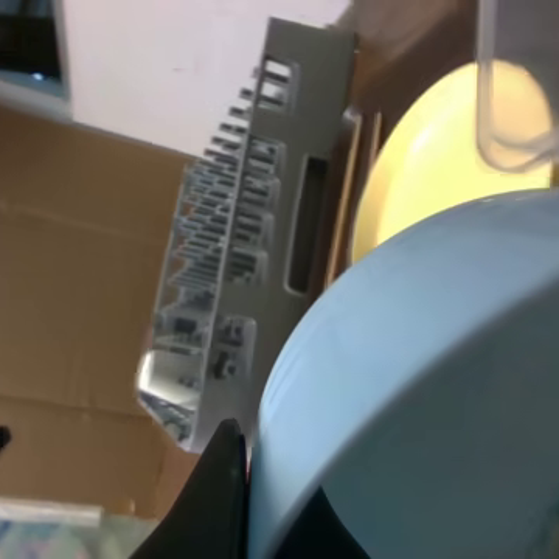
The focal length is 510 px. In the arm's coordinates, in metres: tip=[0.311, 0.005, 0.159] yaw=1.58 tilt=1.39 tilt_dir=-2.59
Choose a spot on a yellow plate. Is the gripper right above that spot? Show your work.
Yellow plate: pixel (432, 173)
Where the gripper would land: (403, 476)
Offset right in the image ≈ -0.106 m (measured parallel to the ground, though from here the point appears right of the landing spot)
Offset up in the image ≈ 0.230 m
Image right, in the arm's axes = (cos(yaw), sin(yaw)) = (cos(1.58), sin(1.58)) = (-0.009, 1.000)
Image up, in the arm's axes = (-sin(yaw), cos(yaw)) = (-1.000, -0.009)
Move = offset right × image right + offset up × image up = -0.106 × (-0.009, 1.000) + 0.230 × (-1.000, -0.009) = (-0.229, -0.108) m
Target = tip + move = (0.311, 0.005) + (-0.229, -0.108) = (0.082, -0.103) m
Distance to move = √((-0.229)² + (-0.108)²) = 0.253 m
Lined up (within 0.02 m)? 0.253 ≥ 0.02, so no
